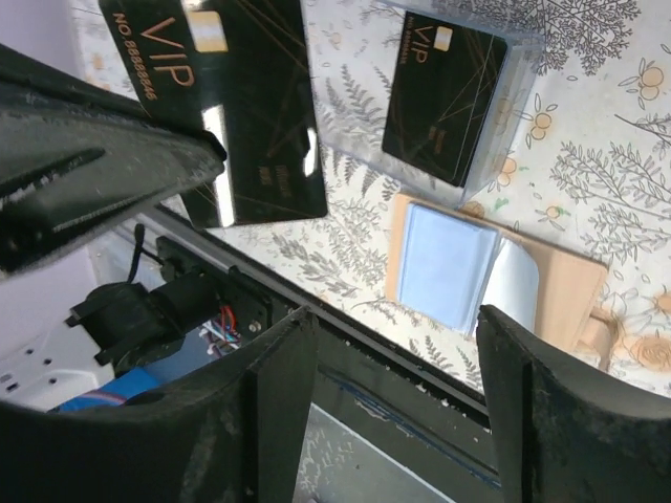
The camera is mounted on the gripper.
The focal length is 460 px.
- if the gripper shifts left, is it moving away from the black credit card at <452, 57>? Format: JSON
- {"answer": true}
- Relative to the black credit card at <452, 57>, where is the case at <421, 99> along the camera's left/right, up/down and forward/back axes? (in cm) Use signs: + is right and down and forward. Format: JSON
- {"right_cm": -1.5, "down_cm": 1.5, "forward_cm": 2.1}
